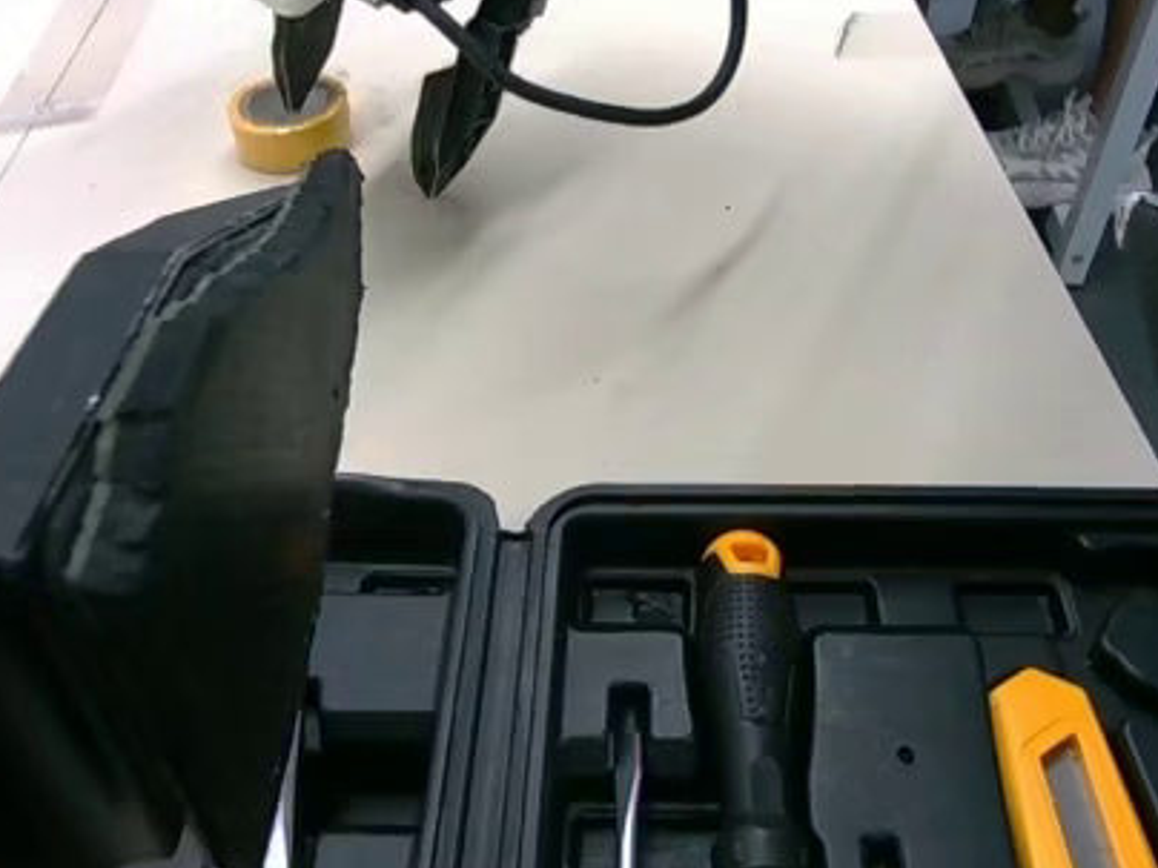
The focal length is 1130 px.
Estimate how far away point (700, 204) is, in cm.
45.3
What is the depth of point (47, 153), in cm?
49.2
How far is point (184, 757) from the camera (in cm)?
6.3
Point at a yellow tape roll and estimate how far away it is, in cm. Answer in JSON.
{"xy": [279, 141], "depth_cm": 46.5}
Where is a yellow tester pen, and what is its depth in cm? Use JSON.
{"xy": [1076, 826], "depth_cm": 23.3}
